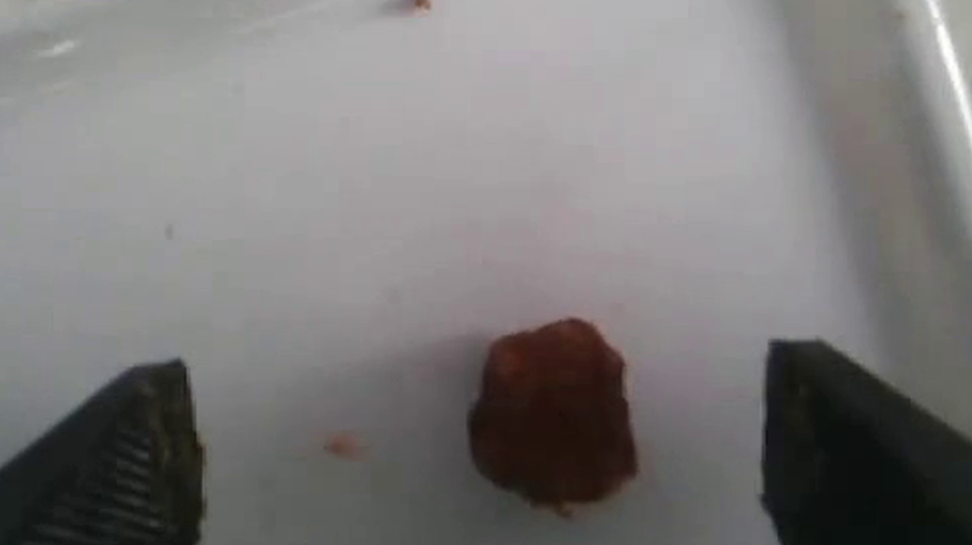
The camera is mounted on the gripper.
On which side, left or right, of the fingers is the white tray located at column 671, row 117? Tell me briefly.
Going by the photo, right.
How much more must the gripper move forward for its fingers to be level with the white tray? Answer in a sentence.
It's 0.039 m.
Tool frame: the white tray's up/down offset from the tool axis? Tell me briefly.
Estimate: 0.027 m up.
